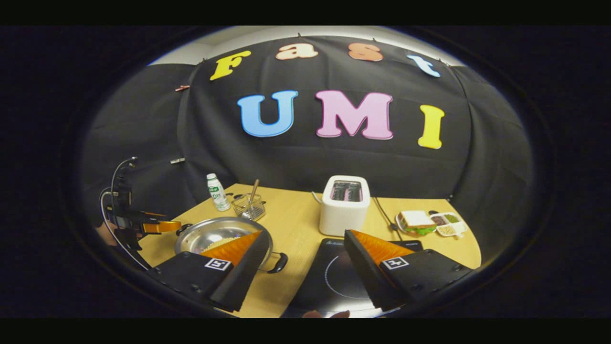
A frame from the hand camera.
the cooktop at (333, 272) range from camera - 24 cm.
shallower of the sandwich at (420, 222) and pixel (355, 254) - Pixel (355, 254).
far object pixel (210, 172) vs the pot at (210, 234) - Pixel (210, 172).
depth of pixel (315, 219) - 48 cm.
pixel (379, 113) vs pixel (416, 246) closest - Pixel (416, 246).
est. distance the cooktop at (333, 272) to the pot at (210, 234) - 35 cm.
the sandwich at (420, 222) to pixel (210, 172) dist - 113 cm.
